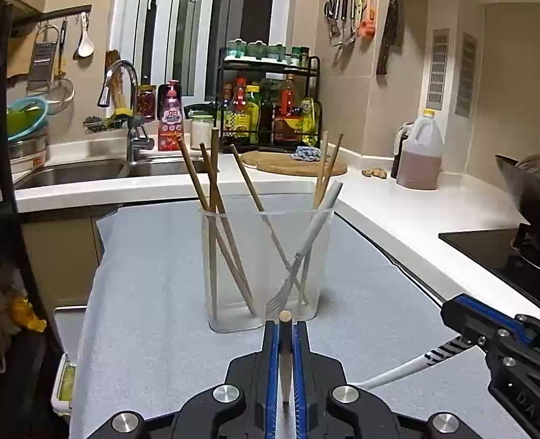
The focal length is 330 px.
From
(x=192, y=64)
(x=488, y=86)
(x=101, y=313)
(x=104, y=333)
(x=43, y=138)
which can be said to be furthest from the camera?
(x=192, y=64)

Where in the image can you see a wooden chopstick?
(285, 354)

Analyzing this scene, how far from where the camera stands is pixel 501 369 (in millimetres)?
105

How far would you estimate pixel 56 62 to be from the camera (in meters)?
0.990

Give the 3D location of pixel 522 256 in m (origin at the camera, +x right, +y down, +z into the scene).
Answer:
(0.486, 0.061, 0.484)

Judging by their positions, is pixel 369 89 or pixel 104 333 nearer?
pixel 104 333

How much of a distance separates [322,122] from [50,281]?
112.2 centimetres

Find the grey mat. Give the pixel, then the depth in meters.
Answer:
(149,307), 0.404 meters

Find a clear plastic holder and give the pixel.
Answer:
(265,270)

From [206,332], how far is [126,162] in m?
0.949

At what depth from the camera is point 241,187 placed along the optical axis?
82.9 centimetres

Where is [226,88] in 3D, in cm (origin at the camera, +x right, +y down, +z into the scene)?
(-17.5, -51.8, 120.4)

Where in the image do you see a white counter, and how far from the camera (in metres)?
(423, 212), 0.702 metres

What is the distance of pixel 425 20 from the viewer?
89.0 cm

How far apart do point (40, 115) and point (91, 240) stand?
60.0 cm

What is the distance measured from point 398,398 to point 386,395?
0.014 m

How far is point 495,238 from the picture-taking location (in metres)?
0.566

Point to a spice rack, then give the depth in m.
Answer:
(271, 107), 1.248 m

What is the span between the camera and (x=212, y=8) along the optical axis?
1198 mm

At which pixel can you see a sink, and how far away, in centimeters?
[76,173], 106.8 centimeters

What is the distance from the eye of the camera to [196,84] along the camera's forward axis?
4.307 ft

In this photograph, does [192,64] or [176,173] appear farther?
[192,64]

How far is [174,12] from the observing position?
117.2 cm
